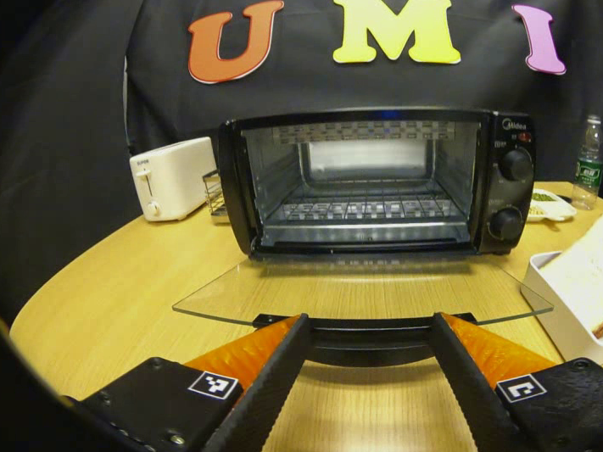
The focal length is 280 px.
For this image, determine the depth of the black door handle seen at (x=369, y=340). Answer: Approximately 14 centimeters
Say how far the white dish seen at (x=569, y=323) is from the black door handle seen at (x=369, y=340). Answer: Approximately 15 centimeters
Which of the two, the white dish seen at (x=569, y=323) or the white toaster seen at (x=170, y=178), is further from the camera? Answer: The white toaster
Quick check: how far is the small divided snack plate seen at (x=546, y=206) from the spot at (x=349, y=103)? Answer: Approximately 50 centimeters
camera distance: the small divided snack plate seen at (x=546, y=206) less than the spot at (x=338, y=58)? Answer: Yes
Quick one: the spot at (x=349, y=103) nearer the lens than the black electric oven seen at (x=382, y=181)? Answer: No
From where this photo was taken, how far away is the spot at (x=266, y=160)? Answer: Approximately 32 centimeters
